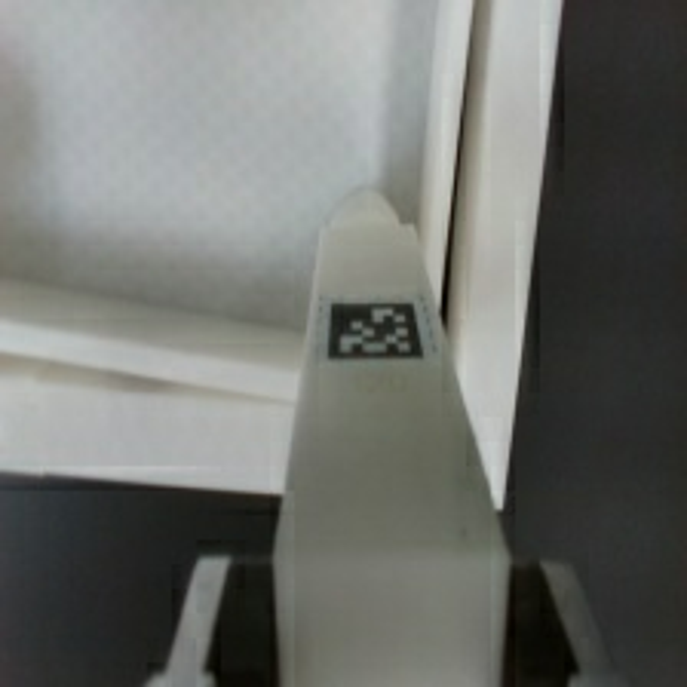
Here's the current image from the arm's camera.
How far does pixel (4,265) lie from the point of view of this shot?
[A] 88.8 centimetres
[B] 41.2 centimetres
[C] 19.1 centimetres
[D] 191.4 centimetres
C

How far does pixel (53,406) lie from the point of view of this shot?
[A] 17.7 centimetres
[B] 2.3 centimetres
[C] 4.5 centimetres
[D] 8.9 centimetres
A

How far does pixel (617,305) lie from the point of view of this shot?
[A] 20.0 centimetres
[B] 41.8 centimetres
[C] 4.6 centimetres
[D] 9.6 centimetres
A

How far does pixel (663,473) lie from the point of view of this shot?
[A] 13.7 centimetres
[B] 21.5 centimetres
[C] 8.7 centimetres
B

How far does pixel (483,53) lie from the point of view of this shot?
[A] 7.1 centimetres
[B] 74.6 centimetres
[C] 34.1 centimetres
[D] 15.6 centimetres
D

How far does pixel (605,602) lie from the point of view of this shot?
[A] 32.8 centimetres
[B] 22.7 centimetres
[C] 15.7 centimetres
B

